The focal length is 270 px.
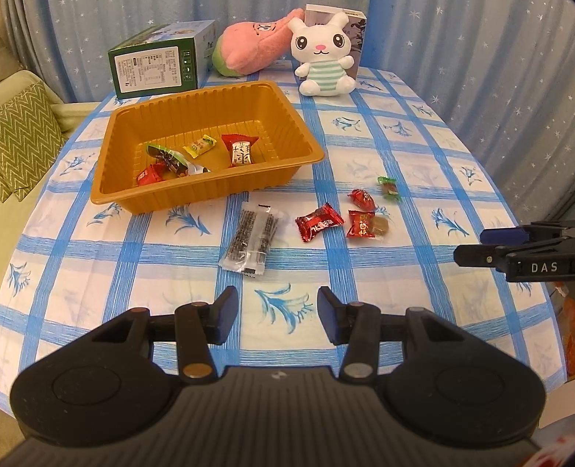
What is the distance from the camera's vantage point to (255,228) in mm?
289

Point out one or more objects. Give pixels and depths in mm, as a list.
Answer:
- desk (414, 287): 284 mm

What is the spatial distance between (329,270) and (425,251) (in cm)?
13.1

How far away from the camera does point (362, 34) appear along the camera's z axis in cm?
46.9

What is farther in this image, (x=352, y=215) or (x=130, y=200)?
(x=352, y=215)

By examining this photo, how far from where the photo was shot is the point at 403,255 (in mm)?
308

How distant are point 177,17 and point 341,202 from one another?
2.690 ft

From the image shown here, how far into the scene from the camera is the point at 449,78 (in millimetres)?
652

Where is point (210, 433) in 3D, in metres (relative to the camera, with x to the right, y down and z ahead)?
(-0.015, 0.040, 0.042)

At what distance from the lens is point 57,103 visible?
0.861 metres

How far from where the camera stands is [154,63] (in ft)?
1.447

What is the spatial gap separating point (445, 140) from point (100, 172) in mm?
602

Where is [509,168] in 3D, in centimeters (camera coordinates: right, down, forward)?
(94.9, -26.7, 86.0)

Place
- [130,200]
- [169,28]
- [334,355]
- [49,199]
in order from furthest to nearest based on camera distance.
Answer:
1. [169,28]
2. [49,199]
3. [130,200]
4. [334,355]

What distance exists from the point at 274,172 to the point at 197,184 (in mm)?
91

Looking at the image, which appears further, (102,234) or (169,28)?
(169,28)

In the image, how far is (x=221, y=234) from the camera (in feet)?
1.003

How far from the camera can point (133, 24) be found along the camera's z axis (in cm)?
65.4
